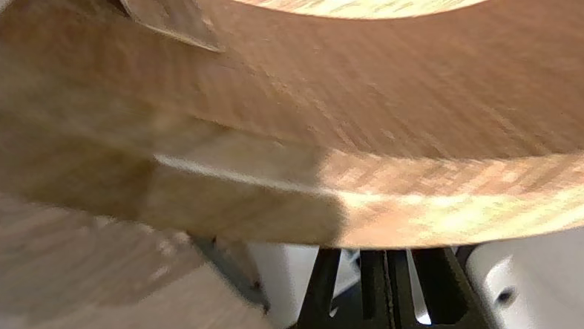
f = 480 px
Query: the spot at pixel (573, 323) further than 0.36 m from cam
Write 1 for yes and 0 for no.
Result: 0
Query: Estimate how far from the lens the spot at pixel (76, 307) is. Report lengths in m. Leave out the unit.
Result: 0.851
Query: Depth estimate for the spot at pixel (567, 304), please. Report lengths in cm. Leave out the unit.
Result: 20.7
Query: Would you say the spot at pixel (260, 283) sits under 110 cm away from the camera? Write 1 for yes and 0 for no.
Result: 1
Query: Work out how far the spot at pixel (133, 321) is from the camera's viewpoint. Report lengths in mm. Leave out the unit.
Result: 897
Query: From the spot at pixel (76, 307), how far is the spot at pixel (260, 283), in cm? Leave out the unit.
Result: 42.9
